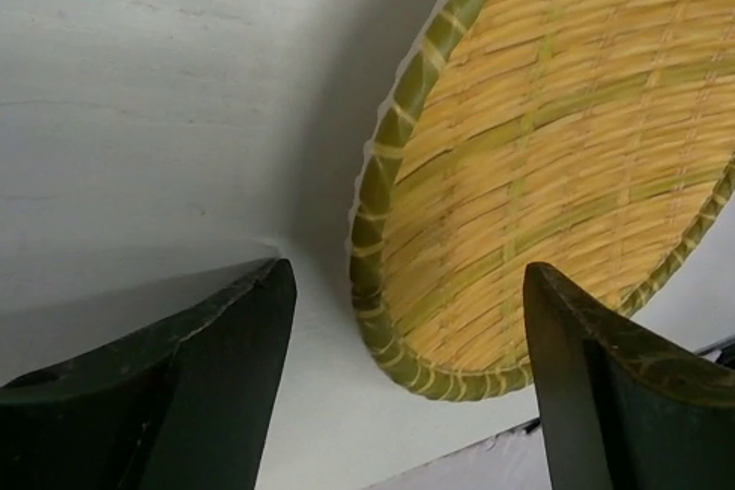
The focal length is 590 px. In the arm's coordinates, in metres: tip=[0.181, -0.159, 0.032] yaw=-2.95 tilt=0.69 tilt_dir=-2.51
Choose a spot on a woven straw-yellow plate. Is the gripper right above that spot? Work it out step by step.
Woven straw-yellow plate: at (579, 107)
Spot straight below the gripper: (402, 270)
Error right in the picture ≈ 0.065 m
Error up in the picture ≈ 0.025 m
Picture right, in the arm's axes = (cos(yaw), sin(yaw)) = (cos(-2.95), sin(-2.95)) = (-0.982, -0.190)
Picture up, in the arm's axes = (-sin(yaw), cos(yaw)) = (0.190, -0.982)
Move = error right · picture right + error up · picture up = 0.065 · (-0.982, -0.190) + 0.025 · (0.190, -0.982) = (-0.059, -0.037) m
Goal = tip + move = (0.181, -0.159) + (-0.059, -0.037) = (0.122, -0.196) m
Distance to move = √((-0.059)² + (-0.037)²) = 0.070 m
Lined up (within 0.02 m)? 0.070 ≥ 0.02, so no
